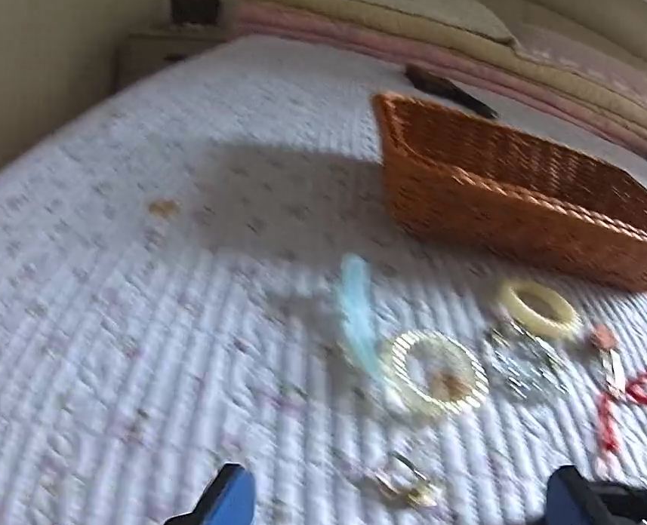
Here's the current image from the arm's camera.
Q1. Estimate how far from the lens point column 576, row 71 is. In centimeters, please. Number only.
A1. 115.8

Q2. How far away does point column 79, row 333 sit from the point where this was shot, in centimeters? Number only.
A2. 18.9

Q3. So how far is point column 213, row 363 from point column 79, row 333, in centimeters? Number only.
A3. 6.5

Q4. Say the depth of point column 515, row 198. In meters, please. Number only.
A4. 0.259

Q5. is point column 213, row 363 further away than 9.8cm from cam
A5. yes

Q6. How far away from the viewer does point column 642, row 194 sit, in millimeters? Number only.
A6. 384

